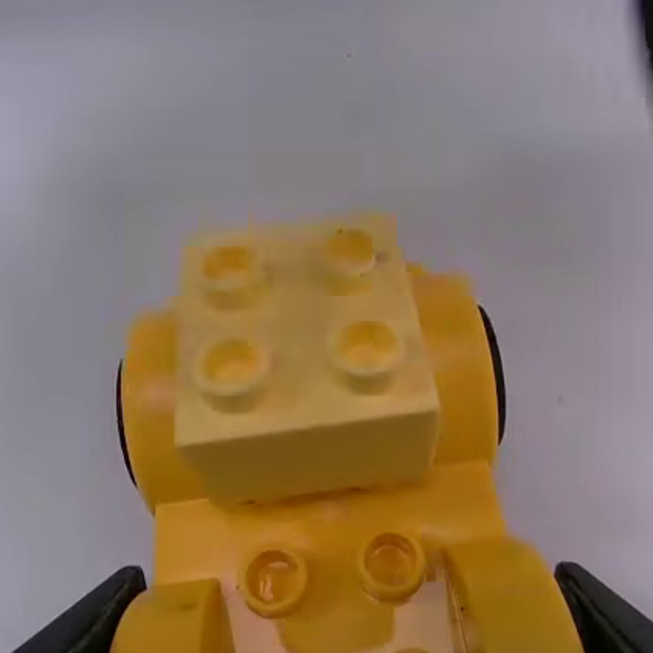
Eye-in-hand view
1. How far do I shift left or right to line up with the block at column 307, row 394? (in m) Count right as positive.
-0.006
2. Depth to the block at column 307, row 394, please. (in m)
0.078
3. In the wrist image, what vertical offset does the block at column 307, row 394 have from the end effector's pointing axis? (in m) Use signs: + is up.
0.037
